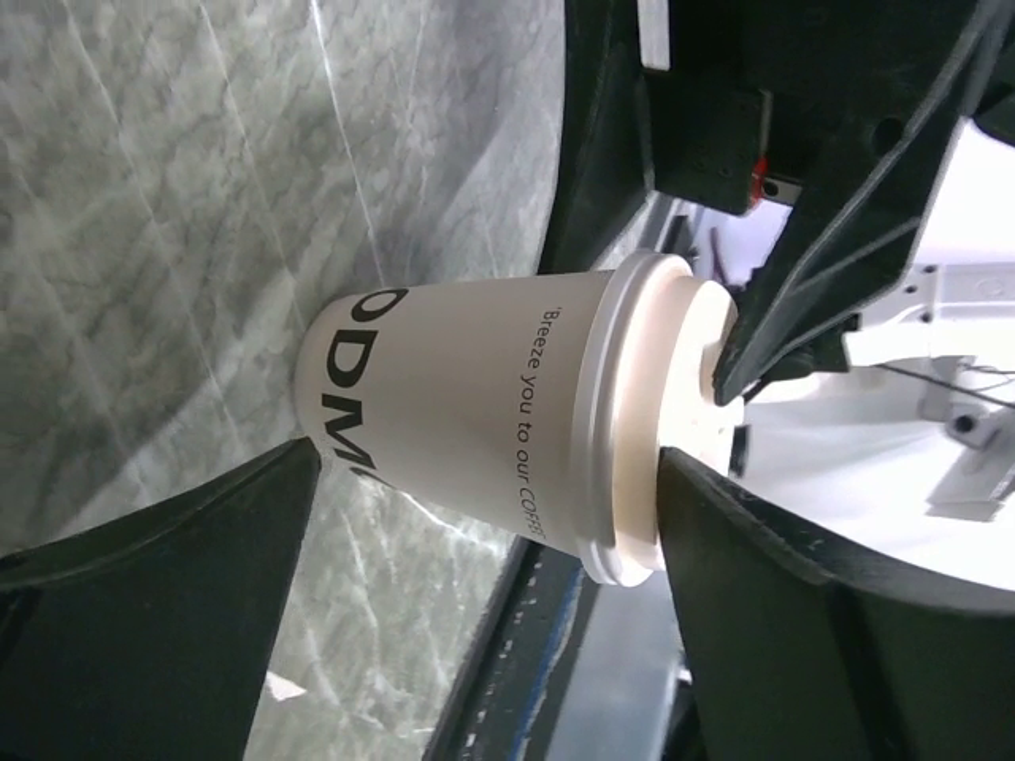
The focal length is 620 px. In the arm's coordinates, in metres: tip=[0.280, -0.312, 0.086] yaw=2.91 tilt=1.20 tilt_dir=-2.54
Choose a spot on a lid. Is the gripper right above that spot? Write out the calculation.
Lid: at (635, 428)
Spot straight below the gripper: (480, 458)
Gap right in the image ≈ 0.009 m
Gap up in the image ≈ 0.010 m
Image right, in the arm's axes = (cos(yaw), sin(yaw)) = (cos(2.91), sin(2.91)) = (-0.973, 0.230)
Image up, in the arm's axes = (-sin(yaw), cos(yaw)) = (-0.230, -0.973)
Move = gap right × image right + gap up × image up = 0.009 × (-0.973, 0.230) + 0.010 × (-0.230, -0.973) = (-0.011, -0.008) m
Target = tip + move = (0.280, -0.312) + (-0.011, -0.008) = (0.269, -0.320) m
Distance to move = √((-0.011)² + (-0.008)²) = 0.014 m
Lined up (within 0.02 m)? 0.014 < 0.02, so yes
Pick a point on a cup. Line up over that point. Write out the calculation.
Cup: at (476, 397)
Spot straight below the gripper: (480, 458)
Gap right in the image ≈ 0.006 m
Gap up in the image ≈ 0.014 m
Image right, in the arm's axes = (cos(yaw), sin(yaw)) = (cos(2.91), sin(2.91)) = (-0.973, 0.230)
Image up, in the arm's axes = (-sin(yaw), cos(yaw)) = (-0.230, -0.973)
Move = gap right × image right + gap up × image up = 0.006 × (-0.973, 0.230) + 0.014 × (-0.230, -0.973) = (-0.009, -0.012) m
Target = tip + move = (0.280, -0.312) + (-0.009, -0.012) = (0.271, -0.324) m
Distance to move = √((-0.009)² + (-0.012)²) = 0.015 m
Lined up already (within 0.02 m)? 0.015 < 0.02, so yes
